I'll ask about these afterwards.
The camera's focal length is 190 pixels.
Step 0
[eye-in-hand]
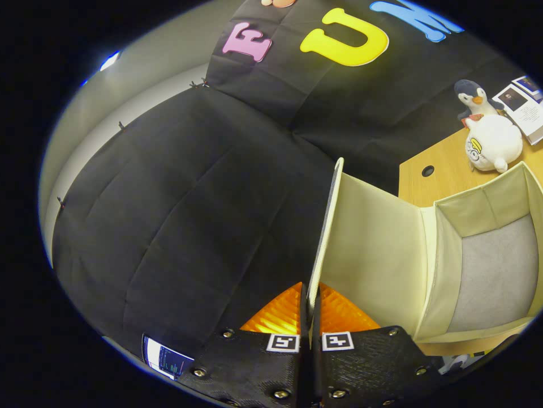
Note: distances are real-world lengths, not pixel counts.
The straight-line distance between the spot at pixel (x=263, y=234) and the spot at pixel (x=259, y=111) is 70.5cm.
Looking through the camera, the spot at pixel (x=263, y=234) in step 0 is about 66.9cm away.
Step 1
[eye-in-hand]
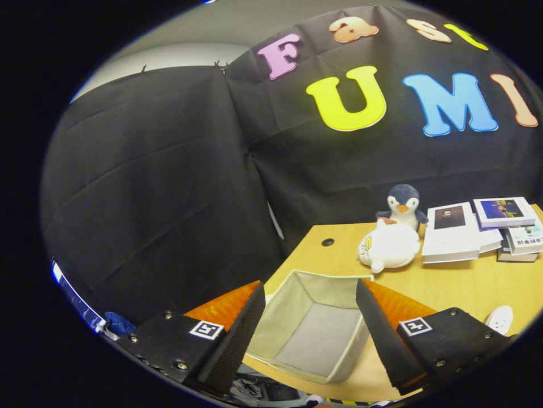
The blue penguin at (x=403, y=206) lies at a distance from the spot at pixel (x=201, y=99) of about 107.5cm.
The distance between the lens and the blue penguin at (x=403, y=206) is 45.8cm.
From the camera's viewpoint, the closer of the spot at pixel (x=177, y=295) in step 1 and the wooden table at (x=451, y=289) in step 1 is the wooden table at (x=451, y=289) in step 1.
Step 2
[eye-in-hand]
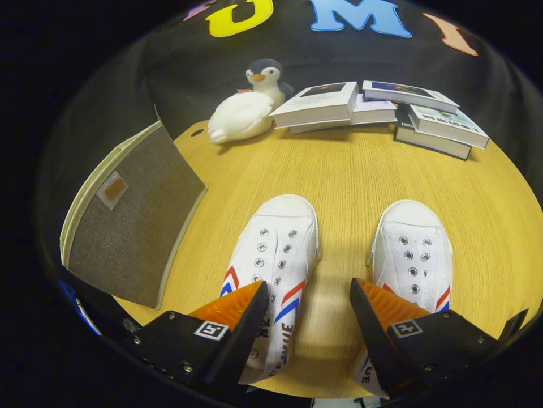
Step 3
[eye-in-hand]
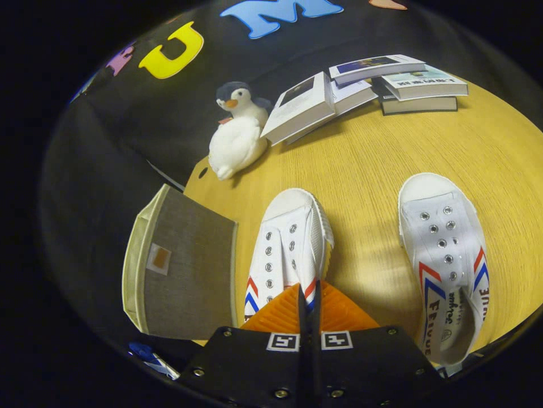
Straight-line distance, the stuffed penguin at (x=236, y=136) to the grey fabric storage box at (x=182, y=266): 33.8cm.
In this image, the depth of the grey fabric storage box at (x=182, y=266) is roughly 23.7cm.
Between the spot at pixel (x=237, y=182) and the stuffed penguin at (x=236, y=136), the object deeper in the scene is the spot at pixel (x=237, y=182).
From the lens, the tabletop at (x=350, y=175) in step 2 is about 26.8cm away.
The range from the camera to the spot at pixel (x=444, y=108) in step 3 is 18.8cm.
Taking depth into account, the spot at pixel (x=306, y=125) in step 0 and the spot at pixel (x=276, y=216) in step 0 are 52.7cm apart.
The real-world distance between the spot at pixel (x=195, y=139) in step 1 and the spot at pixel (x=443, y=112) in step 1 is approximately 107.8cm.
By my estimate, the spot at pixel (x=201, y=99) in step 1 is 79.3cm from the camera.
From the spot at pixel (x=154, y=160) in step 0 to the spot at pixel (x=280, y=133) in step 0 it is 58.4cm.
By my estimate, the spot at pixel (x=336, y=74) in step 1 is 58.1cm from the camera.
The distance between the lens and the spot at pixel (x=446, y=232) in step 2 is 15.5cm.
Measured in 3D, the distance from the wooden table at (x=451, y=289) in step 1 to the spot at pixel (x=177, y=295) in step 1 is 100.9cm.
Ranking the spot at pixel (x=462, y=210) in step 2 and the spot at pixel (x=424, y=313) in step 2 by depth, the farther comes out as the spot at pixel (x=462, y=210) in step 2.
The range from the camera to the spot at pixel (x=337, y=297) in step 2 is 16.5cm.
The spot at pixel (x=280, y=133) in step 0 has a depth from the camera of 84.2cm.
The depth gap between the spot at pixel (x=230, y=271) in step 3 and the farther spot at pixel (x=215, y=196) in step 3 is 21.2cm.
